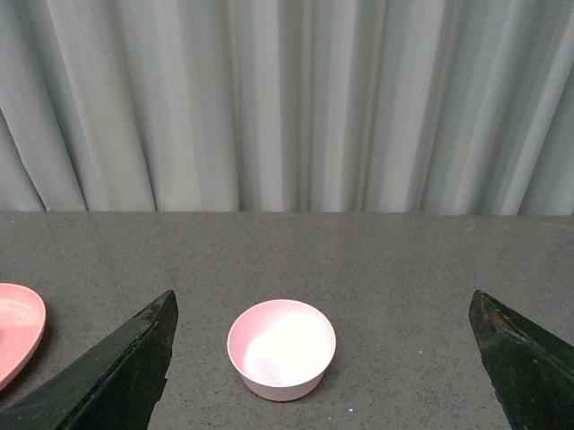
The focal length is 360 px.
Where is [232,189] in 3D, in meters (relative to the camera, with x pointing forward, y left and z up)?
(0.728, 0.111, 0.061)

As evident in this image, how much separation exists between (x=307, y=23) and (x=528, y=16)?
13.86 inches

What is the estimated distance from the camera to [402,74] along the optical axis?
0.62 meters

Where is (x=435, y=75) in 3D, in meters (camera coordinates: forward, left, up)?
(0.609, -0.254, 0.247)

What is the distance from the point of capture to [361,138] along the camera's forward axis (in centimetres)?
70.1

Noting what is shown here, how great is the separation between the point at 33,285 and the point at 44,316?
0.13m

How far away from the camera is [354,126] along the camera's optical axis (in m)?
0.67

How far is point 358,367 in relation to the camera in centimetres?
41.9

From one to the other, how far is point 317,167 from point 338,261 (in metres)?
0.22

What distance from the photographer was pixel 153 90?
62.6 cm

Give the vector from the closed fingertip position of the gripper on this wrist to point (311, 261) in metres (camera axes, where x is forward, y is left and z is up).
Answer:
(0.494, -0.032, -0.047)

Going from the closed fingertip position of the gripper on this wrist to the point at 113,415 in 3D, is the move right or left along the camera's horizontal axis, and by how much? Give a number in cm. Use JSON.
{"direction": "left", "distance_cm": 4.2}

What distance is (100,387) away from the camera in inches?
2.58

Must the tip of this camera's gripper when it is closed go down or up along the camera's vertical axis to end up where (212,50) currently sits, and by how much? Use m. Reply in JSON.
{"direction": "up", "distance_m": 0.302}

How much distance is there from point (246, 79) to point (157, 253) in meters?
0.34

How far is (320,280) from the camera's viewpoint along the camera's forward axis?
55.2 centimetres

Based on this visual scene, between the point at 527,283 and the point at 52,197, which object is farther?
the point at 52,197

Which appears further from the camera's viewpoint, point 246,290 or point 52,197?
point 52,197

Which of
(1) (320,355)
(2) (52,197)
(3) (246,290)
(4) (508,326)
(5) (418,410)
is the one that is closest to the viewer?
(4) (508,326)

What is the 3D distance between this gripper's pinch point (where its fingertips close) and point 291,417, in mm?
324

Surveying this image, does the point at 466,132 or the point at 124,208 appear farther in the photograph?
the point at 124,208

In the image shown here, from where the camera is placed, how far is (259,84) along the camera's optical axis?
2.045ft

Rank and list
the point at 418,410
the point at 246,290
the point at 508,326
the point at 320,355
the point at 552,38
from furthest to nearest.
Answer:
1. the point at 552,38
2. the point at 246,290
3. the point at 320,355
4. the point at 418,410
5. the point at 508,326

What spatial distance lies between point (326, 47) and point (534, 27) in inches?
13.37

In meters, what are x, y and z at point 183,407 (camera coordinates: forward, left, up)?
(0.377, 0.111, -0.200)

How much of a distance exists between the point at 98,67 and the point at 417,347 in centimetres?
64.0

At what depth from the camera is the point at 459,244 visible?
63.9cm
